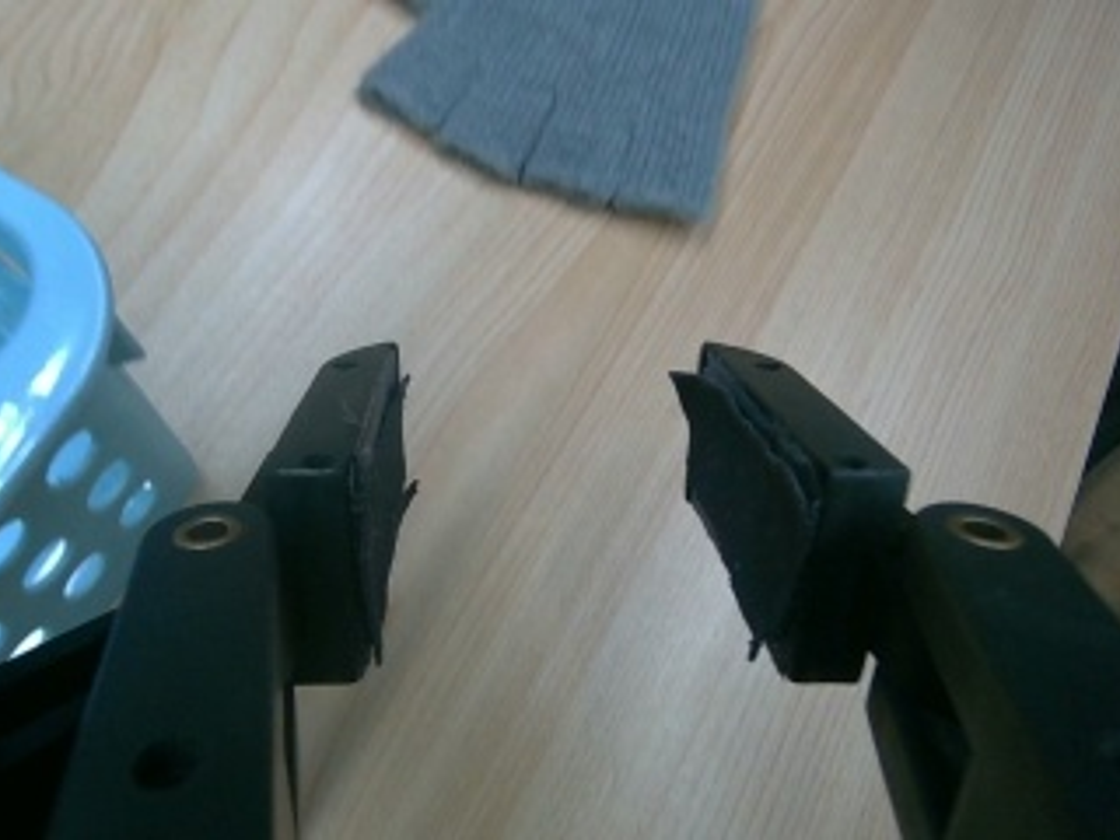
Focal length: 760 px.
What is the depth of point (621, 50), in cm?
20.4
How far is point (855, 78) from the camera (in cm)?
21.8
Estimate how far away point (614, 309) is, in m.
0.19
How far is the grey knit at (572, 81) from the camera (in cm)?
20.6
